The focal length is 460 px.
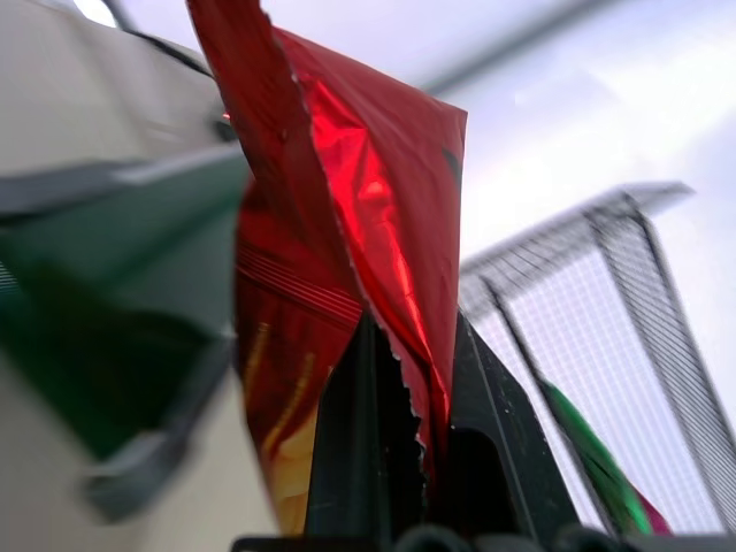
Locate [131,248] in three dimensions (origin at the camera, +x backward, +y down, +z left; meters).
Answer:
(-0.168, -0.011, 0.088)

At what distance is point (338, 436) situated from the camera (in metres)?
0.063

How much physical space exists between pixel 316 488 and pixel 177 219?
0.156 m

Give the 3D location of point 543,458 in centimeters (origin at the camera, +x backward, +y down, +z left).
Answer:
(-6.3, 2.5, -2.5)

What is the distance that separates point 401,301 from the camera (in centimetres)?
6.9

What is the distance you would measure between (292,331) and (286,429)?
2.5 cm

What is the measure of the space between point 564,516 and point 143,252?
0.164 metres

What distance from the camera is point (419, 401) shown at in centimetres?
6.7

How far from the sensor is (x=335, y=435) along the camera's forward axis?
64mm

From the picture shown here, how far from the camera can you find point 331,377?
7.0 centimetres

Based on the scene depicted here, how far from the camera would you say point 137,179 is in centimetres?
17.7

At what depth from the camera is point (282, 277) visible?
0.394ft

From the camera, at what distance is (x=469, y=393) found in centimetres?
6.7

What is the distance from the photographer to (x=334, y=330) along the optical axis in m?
0.108

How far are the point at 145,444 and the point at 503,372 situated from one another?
0.373ft

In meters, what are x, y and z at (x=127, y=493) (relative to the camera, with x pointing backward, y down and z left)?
(-0.133, 0.065, 0.072)
